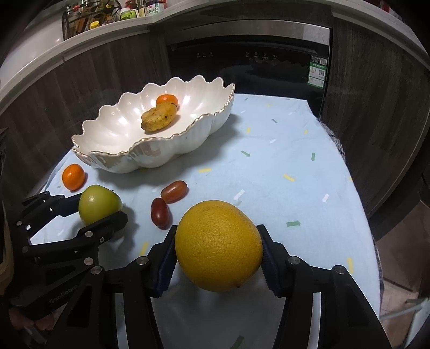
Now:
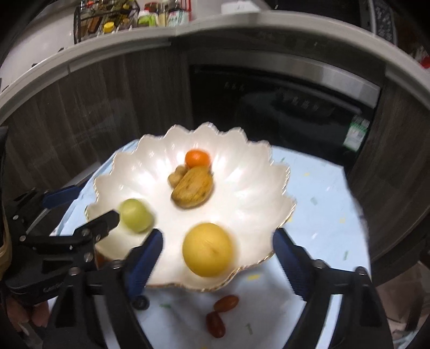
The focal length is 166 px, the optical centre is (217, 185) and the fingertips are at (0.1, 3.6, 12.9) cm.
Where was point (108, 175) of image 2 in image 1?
[93, 120]
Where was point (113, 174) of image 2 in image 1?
[97, 120]
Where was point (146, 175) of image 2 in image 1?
[123, 118]
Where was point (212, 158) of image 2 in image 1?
[178, 98]
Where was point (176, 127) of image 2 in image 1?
[150, 82]
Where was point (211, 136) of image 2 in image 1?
[178, 84]
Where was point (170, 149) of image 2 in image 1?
[145, 98]
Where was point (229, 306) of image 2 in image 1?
[177, 194]
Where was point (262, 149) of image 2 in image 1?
[217, 82]
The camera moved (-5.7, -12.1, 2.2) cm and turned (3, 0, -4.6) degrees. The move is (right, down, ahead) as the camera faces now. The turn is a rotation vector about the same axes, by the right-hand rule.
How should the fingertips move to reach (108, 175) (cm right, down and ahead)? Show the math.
Match in image 1: (93, 120)
Lens distortion: too large to triangulate
Depth: about 23.0 cm
Right of the camera: about -17.7 cm
Down from the camera: about -1.5 cm
Offset = (right, down, depth) - fingertips = (-17.7, -1.5, 23.0) - (0.1, 3.6, 12.9) = (-17.8, -5.1, 10.1) cm
Would the fingertips close on that exact spot? no
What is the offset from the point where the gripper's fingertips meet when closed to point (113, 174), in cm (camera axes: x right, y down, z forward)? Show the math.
Match in image 1: (97, 120)
Lens distortion: too large to triangulate
Depth: about 23.7 cm
Right of the camera: about -17.3 cm
Down from the camera: about -1.7 cm
Offset = (right, down, depth) - fingertips = (-17.3, -1.7, 23.7) - (0.1, 3.6, 12.9) = (-17.4, -5.3, 10.8) cm
Would the fingertips close on that exact spot? no
